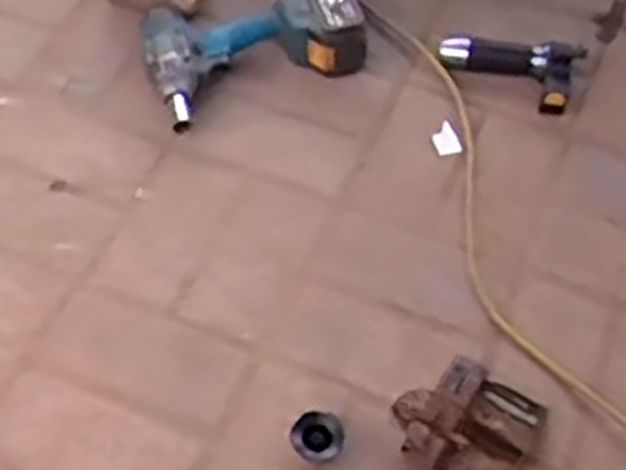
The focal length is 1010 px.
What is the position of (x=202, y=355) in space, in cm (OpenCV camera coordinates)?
(-10.3, 11.2, 93.2)

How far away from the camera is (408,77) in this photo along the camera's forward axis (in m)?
1.116

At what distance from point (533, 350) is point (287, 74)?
39.9 cm

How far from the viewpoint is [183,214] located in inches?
40.39

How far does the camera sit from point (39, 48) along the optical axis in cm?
114.4

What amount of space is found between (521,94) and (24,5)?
1.860 ft

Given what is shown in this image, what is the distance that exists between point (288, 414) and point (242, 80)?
388 millimetres

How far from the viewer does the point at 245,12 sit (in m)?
1.143

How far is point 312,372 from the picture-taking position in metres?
0.928

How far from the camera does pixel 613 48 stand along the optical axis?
117.0 centimetres

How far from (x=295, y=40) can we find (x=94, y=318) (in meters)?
0.375

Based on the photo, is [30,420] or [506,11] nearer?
[30,420]

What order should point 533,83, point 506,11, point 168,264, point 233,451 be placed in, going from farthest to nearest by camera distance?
point 506,11, point 533,83, point 168,264, point 233,451

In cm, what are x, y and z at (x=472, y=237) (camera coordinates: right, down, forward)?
(16.0, 0.3, 102.1)

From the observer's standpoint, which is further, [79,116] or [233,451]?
[79,116]

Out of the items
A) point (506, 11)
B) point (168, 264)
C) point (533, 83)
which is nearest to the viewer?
point (168, 264)

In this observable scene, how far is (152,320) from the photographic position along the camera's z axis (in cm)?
95.5

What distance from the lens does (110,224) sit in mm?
1017

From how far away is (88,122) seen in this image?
1082 millimetres

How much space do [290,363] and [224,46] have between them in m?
0.371

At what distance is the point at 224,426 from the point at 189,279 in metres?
0.165

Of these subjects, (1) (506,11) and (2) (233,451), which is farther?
(1) (506,11)

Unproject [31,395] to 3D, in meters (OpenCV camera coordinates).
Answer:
(-0.257, 0.146, 0.904)
